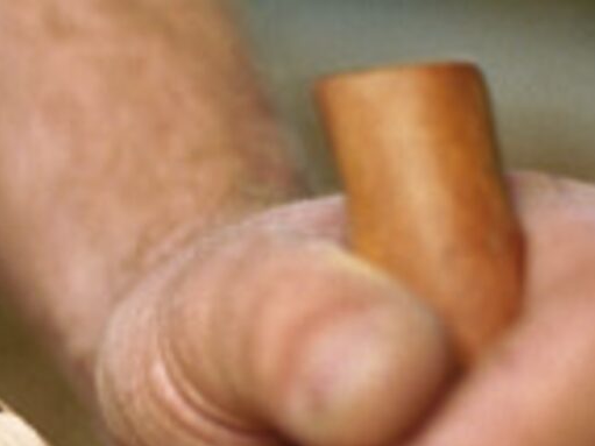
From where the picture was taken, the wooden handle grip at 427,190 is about forty-four centimetres away.
